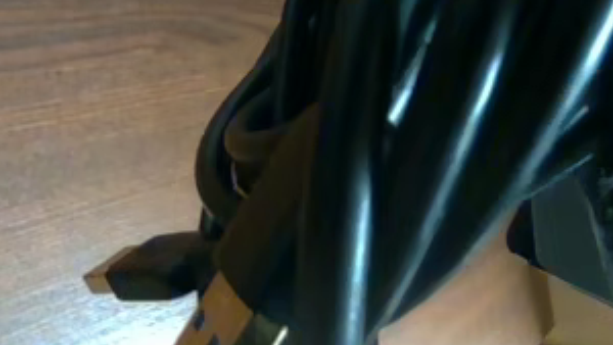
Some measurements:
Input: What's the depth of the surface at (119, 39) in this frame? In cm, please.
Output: 37.0
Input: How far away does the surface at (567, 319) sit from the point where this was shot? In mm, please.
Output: 754
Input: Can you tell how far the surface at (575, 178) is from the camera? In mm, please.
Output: 96
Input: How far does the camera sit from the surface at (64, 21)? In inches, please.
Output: 13.6
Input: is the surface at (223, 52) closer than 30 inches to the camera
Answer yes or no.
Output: yes
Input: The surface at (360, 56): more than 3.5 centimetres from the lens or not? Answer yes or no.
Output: yes
